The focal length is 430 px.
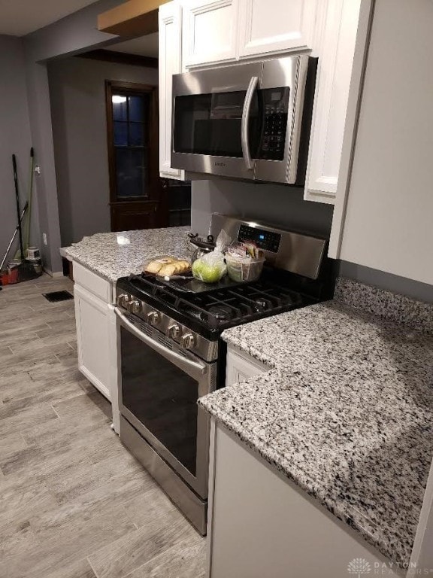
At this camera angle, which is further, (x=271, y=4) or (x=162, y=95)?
(x=162, y=95)

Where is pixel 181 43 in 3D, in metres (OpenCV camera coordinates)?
(-0.16, -1.12, 1.94)

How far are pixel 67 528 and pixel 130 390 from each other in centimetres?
61

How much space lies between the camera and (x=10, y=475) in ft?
6.66

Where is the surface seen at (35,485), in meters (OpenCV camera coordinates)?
(-0.84, 0.91, 1.98)

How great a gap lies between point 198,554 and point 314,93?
1.78 m

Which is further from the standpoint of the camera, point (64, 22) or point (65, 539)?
point (64, 22)

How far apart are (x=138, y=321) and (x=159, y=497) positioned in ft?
2.68

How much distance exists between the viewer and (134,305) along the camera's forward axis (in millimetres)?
1843

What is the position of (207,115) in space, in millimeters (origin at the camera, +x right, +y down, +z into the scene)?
(-37, -733, 1799)

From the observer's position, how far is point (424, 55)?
0.64 meters

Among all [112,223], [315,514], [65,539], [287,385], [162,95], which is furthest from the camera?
[112,223]

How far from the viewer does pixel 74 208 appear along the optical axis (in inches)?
200

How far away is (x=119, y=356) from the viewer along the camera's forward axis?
6.79 ft

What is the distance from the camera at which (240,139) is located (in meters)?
1.65

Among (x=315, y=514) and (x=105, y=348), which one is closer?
(x=315, y=514)

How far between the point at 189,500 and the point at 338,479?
1.10m

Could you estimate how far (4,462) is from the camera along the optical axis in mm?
2107

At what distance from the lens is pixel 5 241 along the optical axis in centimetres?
483

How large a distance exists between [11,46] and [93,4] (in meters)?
1.69

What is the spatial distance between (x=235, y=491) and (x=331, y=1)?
1.47m

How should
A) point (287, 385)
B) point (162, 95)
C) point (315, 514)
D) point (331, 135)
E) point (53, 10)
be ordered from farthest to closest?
1. point (53, 10)
2. point (162, 95)
3. point (331, 135)
4. point (287, 385)
5. point (315, 514)

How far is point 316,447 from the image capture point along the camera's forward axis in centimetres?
94
